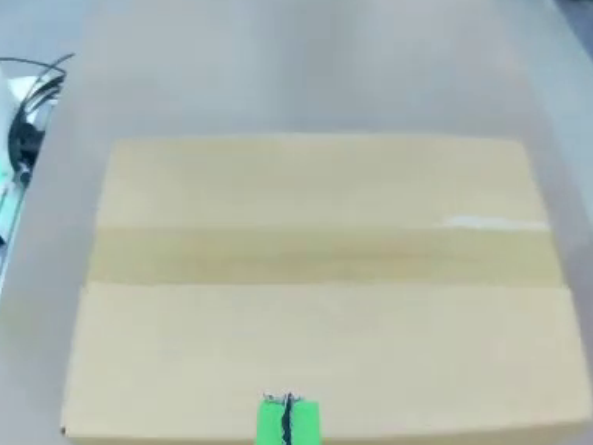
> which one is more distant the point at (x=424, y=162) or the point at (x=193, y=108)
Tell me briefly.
My answer is the point at (x=193, y=108).
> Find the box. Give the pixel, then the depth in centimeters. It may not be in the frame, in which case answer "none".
(x=322, y=294), 37.0 cm
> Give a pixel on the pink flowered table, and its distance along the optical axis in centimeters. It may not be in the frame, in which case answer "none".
none
